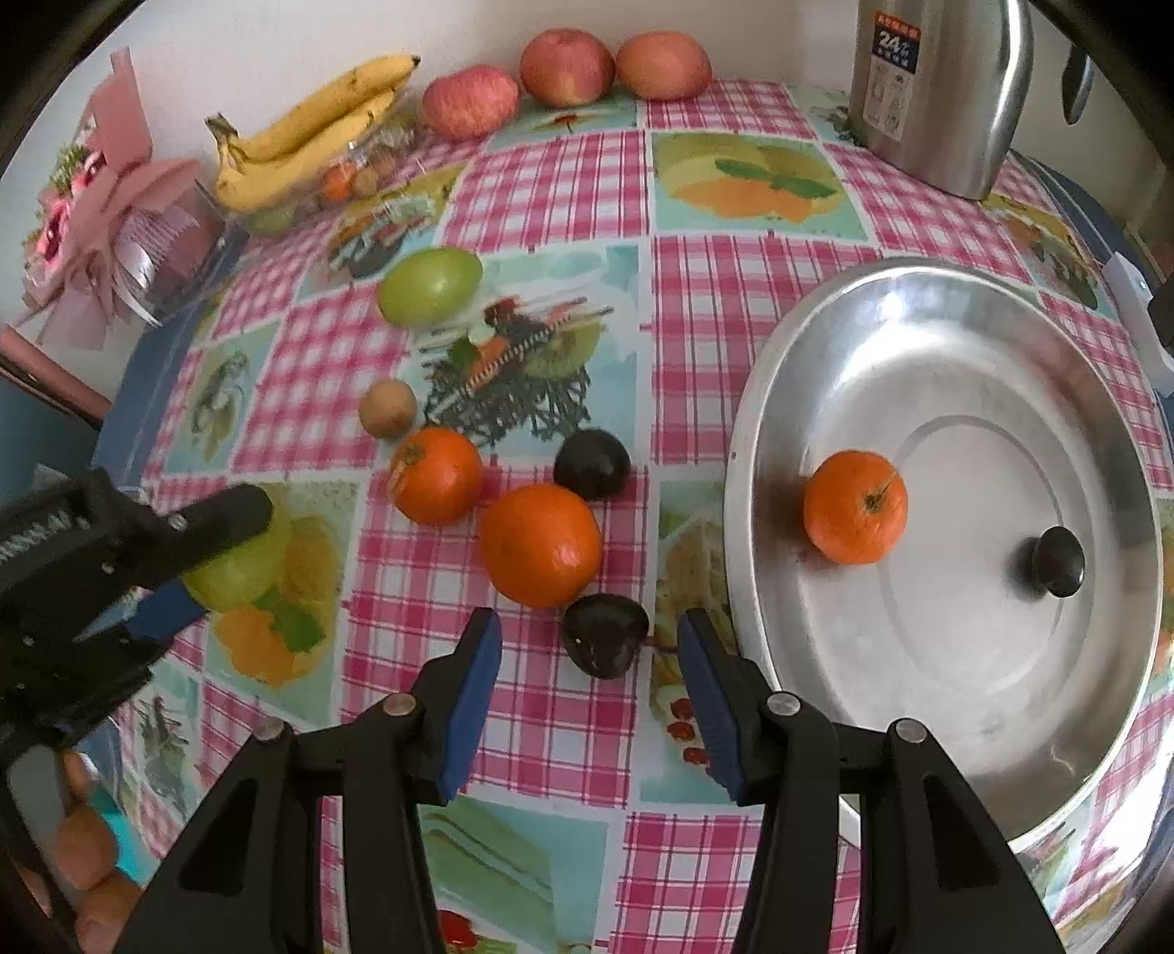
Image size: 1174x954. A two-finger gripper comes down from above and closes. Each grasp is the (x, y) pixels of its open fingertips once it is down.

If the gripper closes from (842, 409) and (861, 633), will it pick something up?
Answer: Yes

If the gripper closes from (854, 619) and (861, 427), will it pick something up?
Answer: Yes

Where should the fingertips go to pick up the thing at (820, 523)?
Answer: [[830, 440], [840, 596]]

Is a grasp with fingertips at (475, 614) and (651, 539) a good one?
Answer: Yes

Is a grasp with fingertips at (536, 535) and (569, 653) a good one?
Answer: No

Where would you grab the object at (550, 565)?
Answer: [[493, 630], [646, 549]]

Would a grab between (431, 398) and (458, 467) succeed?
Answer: No

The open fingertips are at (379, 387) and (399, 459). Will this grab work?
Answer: Yes

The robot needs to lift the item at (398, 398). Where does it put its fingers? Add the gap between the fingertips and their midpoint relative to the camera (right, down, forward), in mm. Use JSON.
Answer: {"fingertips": [[360, 484], [420, 349]], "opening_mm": 70, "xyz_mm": [-90, -42, 190]}

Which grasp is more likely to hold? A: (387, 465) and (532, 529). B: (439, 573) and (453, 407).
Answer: B

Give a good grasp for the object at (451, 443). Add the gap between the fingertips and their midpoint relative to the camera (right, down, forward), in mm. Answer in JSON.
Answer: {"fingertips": [[409, 550], [491, 424]], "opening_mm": 59, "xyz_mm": [-53, -7, 169]}

